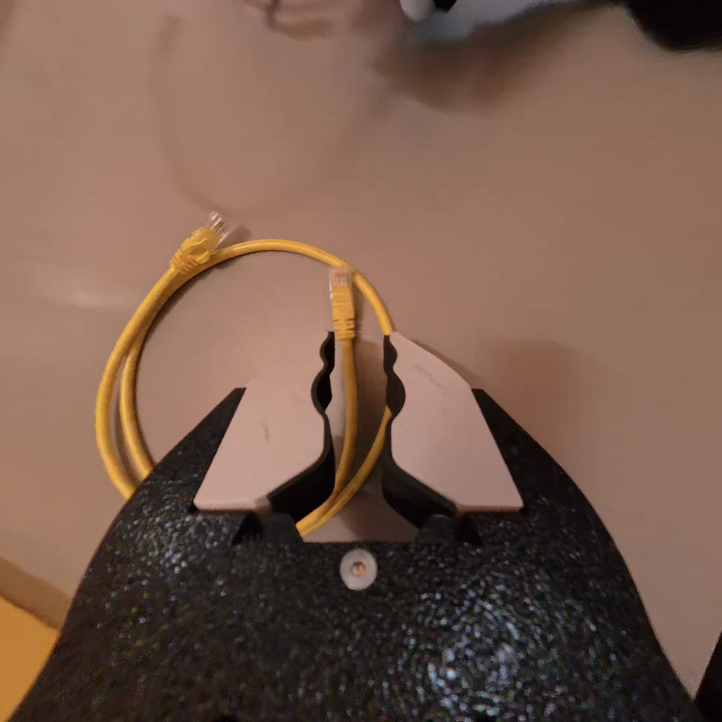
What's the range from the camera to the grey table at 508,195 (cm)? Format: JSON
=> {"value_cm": 16.5}
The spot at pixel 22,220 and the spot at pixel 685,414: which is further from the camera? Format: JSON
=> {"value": "spot at pixel 22,220"}
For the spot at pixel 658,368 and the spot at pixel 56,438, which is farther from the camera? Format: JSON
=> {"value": "spot at pixel 56,438"}
